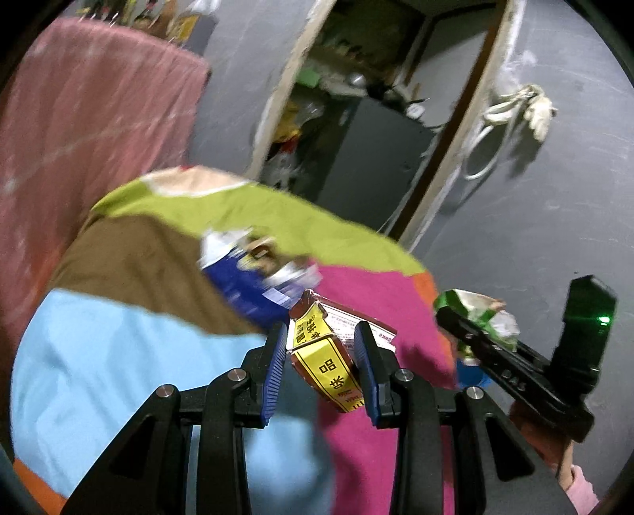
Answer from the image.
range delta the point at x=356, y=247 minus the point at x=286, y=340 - 25 cm.
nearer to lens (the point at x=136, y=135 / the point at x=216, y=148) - The point at x=136, y=135.
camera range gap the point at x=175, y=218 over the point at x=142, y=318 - 12 cm.
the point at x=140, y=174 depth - 32 cm.
